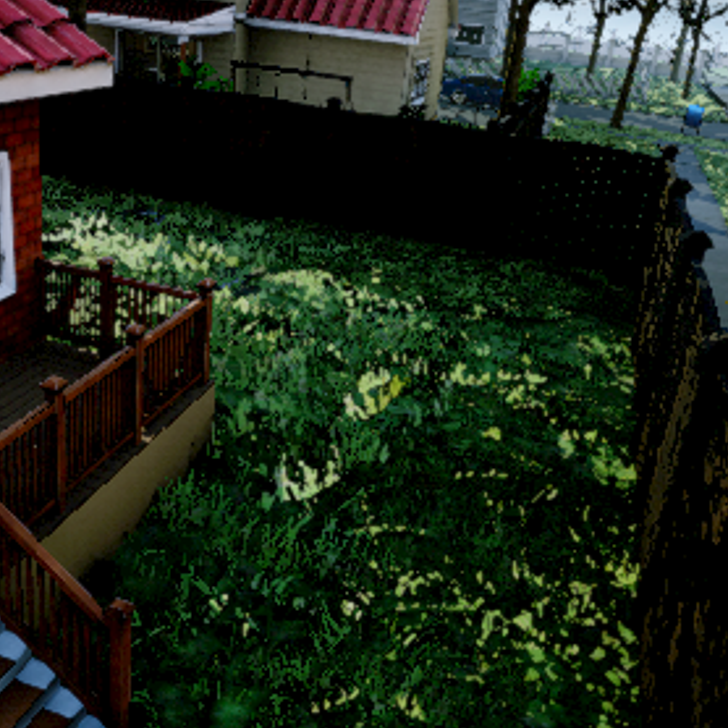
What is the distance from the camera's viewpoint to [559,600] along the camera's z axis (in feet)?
23.8

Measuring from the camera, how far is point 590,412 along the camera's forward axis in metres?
10.6

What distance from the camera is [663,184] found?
44.9 ft

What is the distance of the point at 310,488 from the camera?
823 cm

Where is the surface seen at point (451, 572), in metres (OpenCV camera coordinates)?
(0.73, 1.78, 7.37)

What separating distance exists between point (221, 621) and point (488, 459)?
3742 mm

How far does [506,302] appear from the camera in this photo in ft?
44.0

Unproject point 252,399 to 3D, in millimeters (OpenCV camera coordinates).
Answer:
(-1329, 394, 9793)

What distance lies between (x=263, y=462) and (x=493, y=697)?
3402mm

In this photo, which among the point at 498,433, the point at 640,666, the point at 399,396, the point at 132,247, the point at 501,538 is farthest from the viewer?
the point at 132,247

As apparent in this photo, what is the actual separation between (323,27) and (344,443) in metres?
18.6

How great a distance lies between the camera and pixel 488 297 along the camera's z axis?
13663 mm

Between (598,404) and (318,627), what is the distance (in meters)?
5.64

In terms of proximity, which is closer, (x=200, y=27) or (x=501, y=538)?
(x=501, y=538)

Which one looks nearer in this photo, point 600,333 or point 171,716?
point 171,716

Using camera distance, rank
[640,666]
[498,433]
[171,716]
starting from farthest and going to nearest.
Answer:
[498,433], [640,666], [171,716]

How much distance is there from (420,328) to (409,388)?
7.25 ft

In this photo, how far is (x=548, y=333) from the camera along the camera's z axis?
12821mm

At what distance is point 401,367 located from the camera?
433 inches

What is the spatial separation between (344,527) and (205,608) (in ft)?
4.87

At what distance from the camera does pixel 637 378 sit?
11332 millimetres

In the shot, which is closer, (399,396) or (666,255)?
(399,396)

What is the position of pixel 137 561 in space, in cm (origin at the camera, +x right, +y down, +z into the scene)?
(-189, 162, 691)
